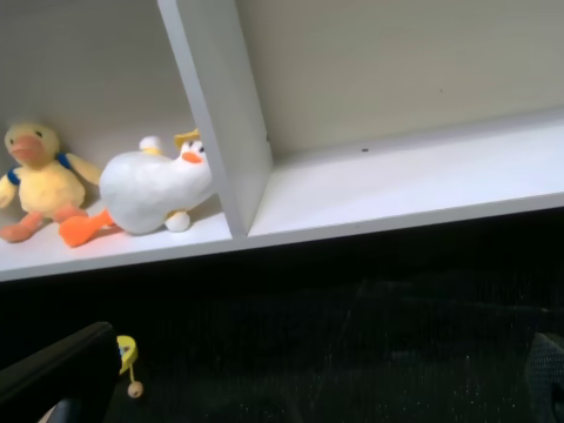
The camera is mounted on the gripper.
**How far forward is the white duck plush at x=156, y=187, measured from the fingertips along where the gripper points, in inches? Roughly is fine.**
9 in.

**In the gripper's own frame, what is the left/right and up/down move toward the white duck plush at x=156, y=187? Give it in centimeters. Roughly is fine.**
Left by 13 cm, down by 6 cm.

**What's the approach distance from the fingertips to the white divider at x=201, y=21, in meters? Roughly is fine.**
0.26 m.

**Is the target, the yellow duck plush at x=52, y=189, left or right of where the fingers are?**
Left.

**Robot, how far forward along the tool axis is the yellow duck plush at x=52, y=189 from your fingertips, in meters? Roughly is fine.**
0.32 m.

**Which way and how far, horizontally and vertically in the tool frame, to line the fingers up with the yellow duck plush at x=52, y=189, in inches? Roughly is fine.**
Left by 11 in, down by 4 in.

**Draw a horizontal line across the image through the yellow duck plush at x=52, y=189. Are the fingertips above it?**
No.

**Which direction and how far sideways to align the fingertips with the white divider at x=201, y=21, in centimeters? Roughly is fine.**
Left by 8 cm.

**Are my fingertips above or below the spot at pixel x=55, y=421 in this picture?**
Above.

